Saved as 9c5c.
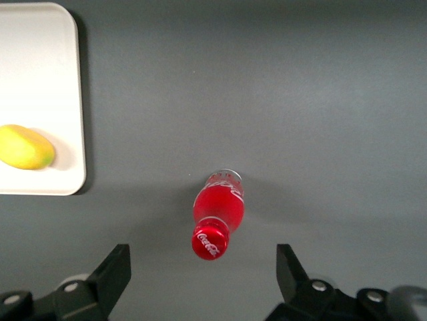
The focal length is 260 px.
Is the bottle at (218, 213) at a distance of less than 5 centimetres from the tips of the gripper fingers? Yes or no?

No.

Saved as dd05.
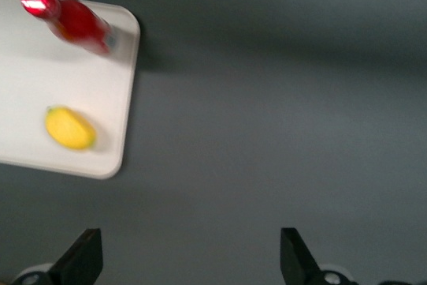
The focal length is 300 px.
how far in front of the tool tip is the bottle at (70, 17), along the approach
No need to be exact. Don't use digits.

Twenty centimetres.

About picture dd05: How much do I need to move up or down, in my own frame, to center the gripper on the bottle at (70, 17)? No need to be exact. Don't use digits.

Up: fifteen centimetres.

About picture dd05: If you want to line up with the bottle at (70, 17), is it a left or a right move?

Left.

